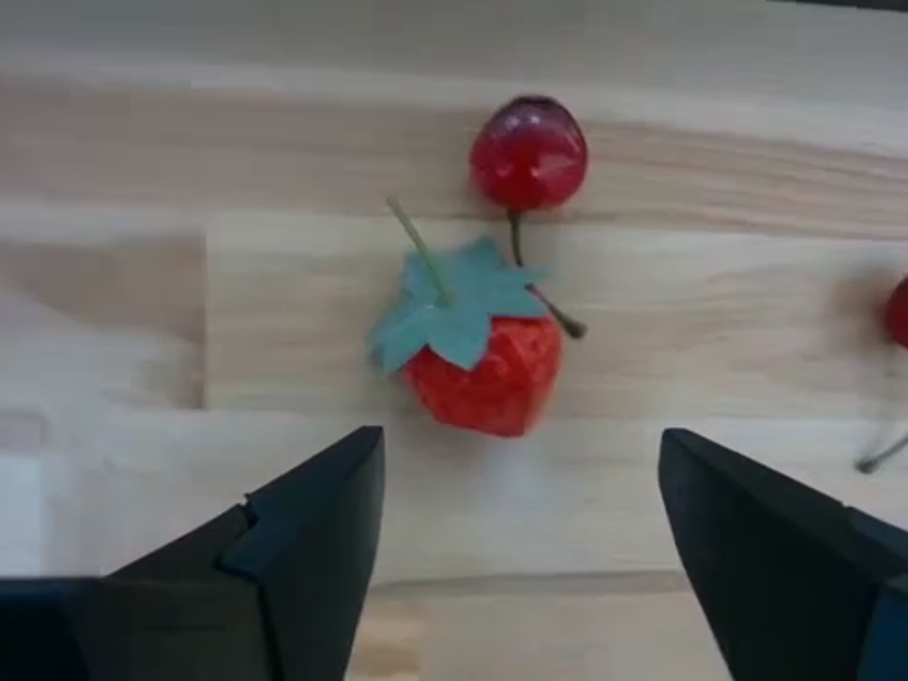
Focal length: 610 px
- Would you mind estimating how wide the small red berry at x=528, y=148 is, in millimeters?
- 23 millimeters
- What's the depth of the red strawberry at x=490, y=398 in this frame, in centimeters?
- 11.3 centimeters
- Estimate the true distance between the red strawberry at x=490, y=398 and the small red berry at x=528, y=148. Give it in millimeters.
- 49 millimeters
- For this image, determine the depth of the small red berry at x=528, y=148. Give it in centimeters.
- 12.0 centimeters
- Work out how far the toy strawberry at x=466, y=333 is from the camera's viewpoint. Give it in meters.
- 0.111 meters
